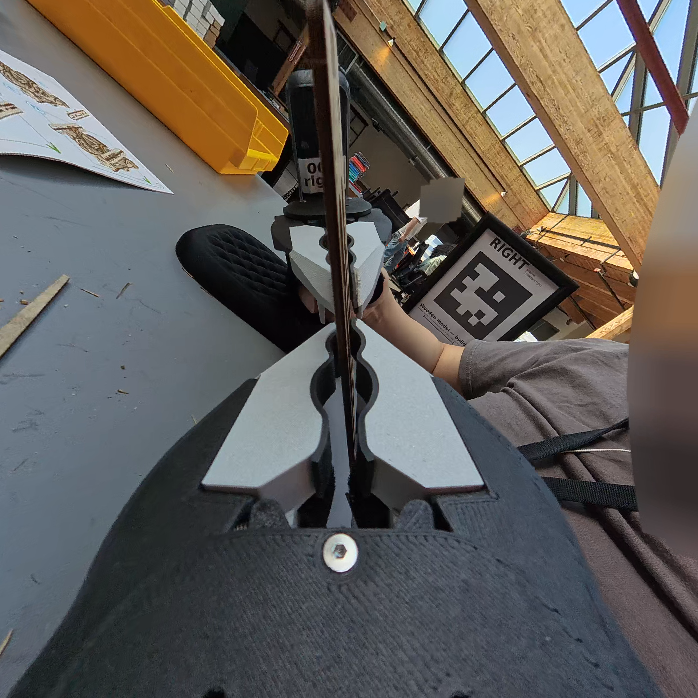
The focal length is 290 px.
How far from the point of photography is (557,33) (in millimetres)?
3061

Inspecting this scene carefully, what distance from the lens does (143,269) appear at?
0.194 meters

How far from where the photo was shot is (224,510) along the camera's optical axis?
0.060 metres

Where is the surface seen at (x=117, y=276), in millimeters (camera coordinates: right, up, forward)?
(-138, 43, 174)

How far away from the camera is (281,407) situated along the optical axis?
84 mm

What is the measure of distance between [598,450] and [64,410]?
0.340 metres

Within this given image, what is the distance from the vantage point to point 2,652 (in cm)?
7.2

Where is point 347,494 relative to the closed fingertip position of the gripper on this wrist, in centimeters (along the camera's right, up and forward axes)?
(0.0, -10.9, 3.7)

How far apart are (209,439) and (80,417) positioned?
0.262 feet

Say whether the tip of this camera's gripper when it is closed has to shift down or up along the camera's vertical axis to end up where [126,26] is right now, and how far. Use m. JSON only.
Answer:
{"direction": "up", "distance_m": 0.366}

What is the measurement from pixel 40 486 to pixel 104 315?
0.087 metres

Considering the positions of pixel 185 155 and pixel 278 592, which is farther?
pixel 185 155

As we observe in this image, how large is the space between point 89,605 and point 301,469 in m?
0.040

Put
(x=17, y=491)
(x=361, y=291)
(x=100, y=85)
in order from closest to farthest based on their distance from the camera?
1. (x=17, y=491)
2. (x=361, y=291)
3. (x=100, y=85)

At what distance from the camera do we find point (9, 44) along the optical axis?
25.6 centimetres

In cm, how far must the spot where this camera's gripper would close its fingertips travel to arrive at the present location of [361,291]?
1.9

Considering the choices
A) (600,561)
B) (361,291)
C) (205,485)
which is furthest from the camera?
(600,561)

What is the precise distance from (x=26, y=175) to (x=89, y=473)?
191 millimetres

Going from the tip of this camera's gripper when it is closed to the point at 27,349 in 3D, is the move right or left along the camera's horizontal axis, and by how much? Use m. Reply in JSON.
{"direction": "left", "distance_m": 0.128}

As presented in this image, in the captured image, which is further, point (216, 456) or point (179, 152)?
point (179, 152)

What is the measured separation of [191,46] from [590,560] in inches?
24.57

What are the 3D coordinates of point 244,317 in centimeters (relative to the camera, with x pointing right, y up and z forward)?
(-8.4, 2.5, 23.5)

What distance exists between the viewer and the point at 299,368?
0.100 m

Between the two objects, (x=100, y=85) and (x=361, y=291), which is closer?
(x=361, y=291)

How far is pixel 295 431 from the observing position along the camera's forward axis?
7.7cm

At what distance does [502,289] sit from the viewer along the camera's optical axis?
2.184 feet

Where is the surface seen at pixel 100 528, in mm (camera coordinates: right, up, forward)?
(-84, -60, 99)
